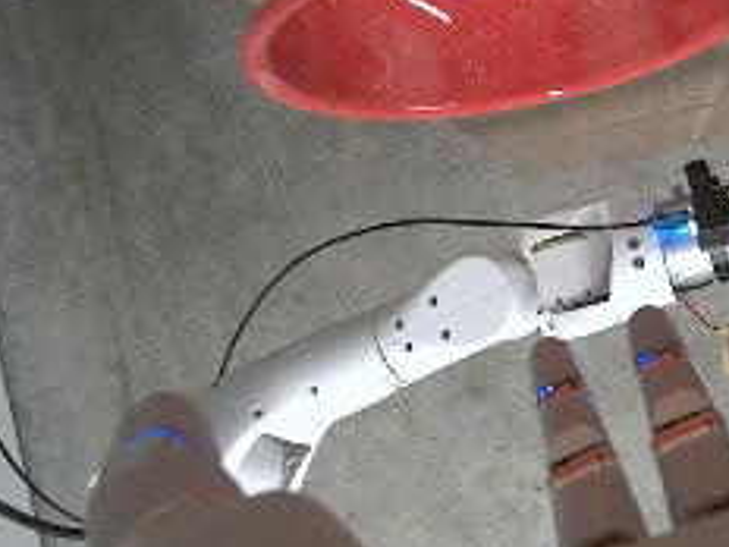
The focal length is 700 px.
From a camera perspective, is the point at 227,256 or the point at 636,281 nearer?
the point at 636,281

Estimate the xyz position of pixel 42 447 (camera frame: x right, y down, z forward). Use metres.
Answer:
(-0.514, 0.274, 1.318)

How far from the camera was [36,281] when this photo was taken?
1298 millimetres

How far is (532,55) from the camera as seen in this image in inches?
10.87

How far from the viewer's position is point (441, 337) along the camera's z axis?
49.3 centimetres

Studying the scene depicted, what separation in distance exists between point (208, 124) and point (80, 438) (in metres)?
0.53

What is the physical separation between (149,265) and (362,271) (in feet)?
1.18

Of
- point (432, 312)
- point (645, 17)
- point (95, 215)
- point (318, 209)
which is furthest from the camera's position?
point (95, 215)

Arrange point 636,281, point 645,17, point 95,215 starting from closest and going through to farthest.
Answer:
point 645,17 → point 636,281 → point 95,215

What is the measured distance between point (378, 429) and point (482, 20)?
78.0 cm

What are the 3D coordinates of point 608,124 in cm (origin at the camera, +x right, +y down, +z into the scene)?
(23.6, -13.4, 65.1)

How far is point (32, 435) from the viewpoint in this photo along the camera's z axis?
1323mm

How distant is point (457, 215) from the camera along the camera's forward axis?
983mm

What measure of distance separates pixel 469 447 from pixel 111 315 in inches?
24.74

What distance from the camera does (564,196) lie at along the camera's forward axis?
918mm

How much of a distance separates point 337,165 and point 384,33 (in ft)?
2.63

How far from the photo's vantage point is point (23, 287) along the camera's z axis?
51.53 inches

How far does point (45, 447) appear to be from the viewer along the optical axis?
51.74 inches

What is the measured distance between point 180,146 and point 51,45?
0.26 m

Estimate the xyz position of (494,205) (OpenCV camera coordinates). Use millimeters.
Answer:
(184, -86, 961)

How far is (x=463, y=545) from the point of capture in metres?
0.94

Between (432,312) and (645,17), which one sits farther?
(432,312)

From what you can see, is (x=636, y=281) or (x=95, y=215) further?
(x=95, y=215)
